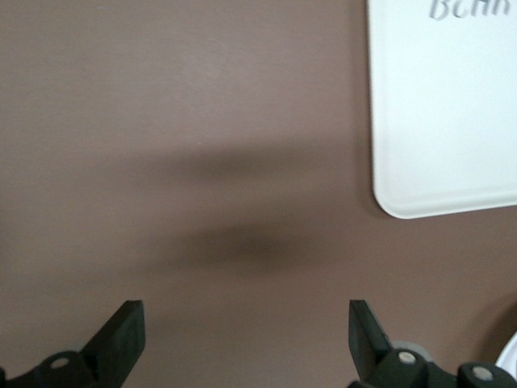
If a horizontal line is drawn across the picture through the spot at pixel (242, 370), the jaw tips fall above it.
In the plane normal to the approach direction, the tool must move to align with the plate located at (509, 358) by 27 cm right and 15 cm down.
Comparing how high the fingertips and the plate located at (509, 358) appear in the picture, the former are higher.
